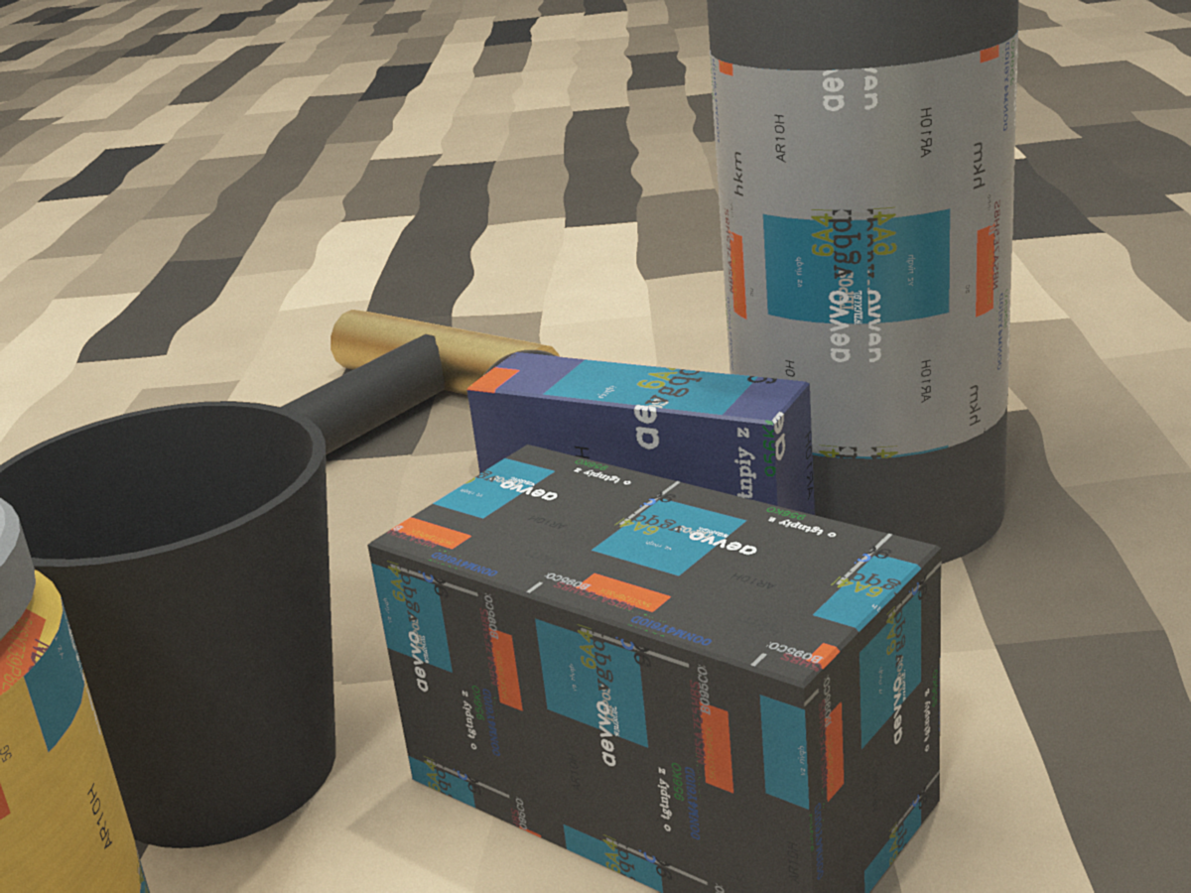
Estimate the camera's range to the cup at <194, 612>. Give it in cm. 32.0
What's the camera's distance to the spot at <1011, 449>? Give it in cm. 50.9
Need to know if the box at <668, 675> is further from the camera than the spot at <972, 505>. no
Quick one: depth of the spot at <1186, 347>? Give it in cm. 57.5
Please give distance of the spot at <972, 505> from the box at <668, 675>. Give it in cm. 18.1
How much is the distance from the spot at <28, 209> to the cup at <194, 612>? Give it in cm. 74.6
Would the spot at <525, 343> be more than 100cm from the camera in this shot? no
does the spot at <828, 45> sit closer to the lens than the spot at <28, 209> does yes
